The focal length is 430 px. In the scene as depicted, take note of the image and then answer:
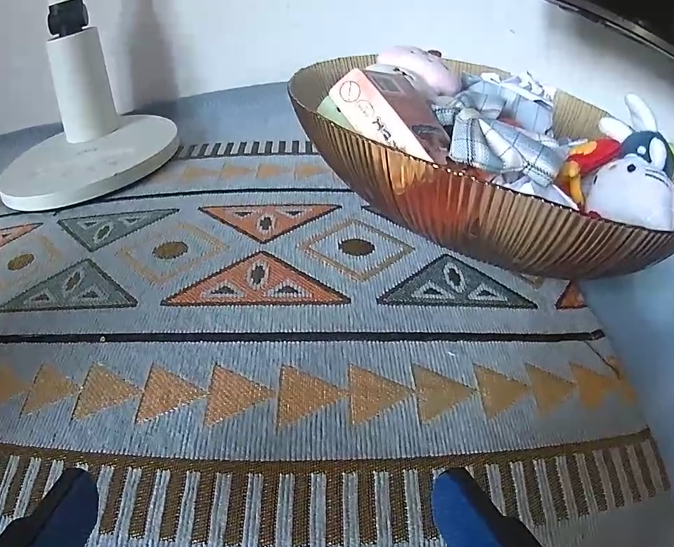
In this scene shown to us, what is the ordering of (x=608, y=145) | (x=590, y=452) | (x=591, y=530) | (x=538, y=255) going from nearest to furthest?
(x=591, y=530) < (x=590, y=452) < (x=538, y=255) < (x=608, y=145)

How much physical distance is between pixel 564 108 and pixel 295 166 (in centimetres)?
22.9

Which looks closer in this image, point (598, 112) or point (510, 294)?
point (510, 294)

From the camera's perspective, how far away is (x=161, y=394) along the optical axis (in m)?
0.147

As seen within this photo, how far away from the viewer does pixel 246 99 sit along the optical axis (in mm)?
377

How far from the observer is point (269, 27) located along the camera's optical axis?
0.345 meters

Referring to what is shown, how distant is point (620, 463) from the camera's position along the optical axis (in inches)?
5.42

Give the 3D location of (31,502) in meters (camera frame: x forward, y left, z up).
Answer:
(0.105, 0.103, -0.075)

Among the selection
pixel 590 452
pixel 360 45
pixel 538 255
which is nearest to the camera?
pixel 590 452

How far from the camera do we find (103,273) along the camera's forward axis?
201 millimetres

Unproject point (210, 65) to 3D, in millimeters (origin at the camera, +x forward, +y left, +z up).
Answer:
(361, 107, 199)

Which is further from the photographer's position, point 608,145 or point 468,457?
point 608,145

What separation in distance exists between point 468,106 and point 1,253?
0.942 ft

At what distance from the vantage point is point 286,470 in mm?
129

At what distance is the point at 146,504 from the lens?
11.3cm

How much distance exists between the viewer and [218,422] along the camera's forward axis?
0.462 ft

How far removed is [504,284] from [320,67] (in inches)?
7.43

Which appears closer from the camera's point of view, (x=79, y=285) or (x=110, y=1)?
(x=79, y=285)

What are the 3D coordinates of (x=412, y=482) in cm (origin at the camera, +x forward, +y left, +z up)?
(13.0, -2.7, -6.7)

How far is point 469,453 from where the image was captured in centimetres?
14.0

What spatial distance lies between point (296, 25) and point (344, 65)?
8.8 centimetres

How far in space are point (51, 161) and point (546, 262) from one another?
342 millimetres

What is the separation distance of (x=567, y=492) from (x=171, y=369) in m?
0.160
